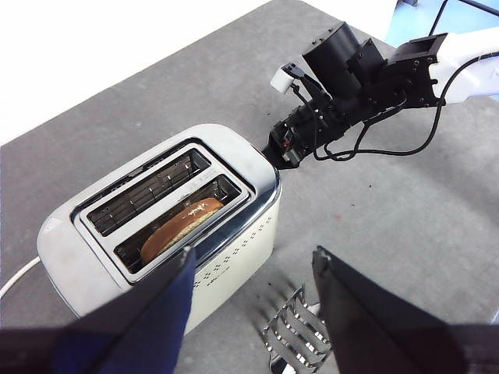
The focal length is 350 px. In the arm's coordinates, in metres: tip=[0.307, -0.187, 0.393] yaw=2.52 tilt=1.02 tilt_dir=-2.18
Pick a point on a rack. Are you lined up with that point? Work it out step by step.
Rack: pixel (296, 336)
Going straight down, the gripper lands: below the image
Offset right in the image ≈ 0.048 m
Offset up in the image ≈ 0.074 m
Image right, in the arm's axes = (cos(yaw), sin(yaw)) = (cos(2.52), sin(2.52)) = (-0.813, 0.582)
Image up, in the arm's axes = (-sin(yaw), cos(yaw)) = (-0.582, -0.813)
Move = offset right × image right + offset up × image up = 0.048 × (-0.813, 0.582) + 0.074 × (-0.582, -0.813) = (-0.082, -0.032) m
New position = tip + move = (0.307, -0.187) + (-0.082, -0.032) = (0.225, -0.219) m
Length of the move = √((-0.082)² + (-0.032)²) = 0.088 m
Lined up (within 0.02 m)? 0.088 ≥ 0.02, so no
